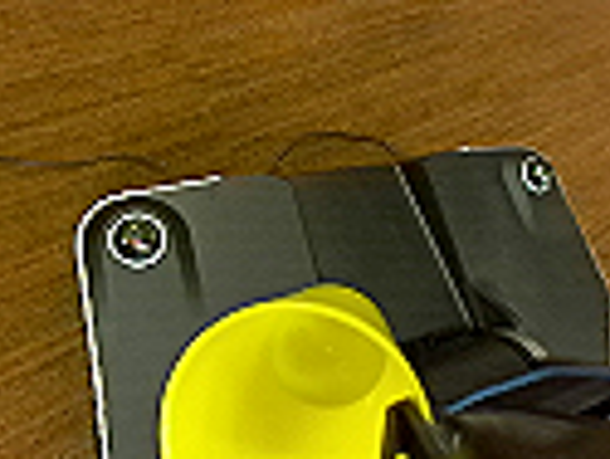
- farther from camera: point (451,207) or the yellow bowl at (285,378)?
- Point (451,207)
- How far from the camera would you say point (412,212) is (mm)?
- 603 mm
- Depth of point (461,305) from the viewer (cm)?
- 55.2 cm
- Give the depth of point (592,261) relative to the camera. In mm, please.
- 617 mm
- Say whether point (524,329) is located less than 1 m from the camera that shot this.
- Yes
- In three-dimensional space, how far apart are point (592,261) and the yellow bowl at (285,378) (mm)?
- 609 mm
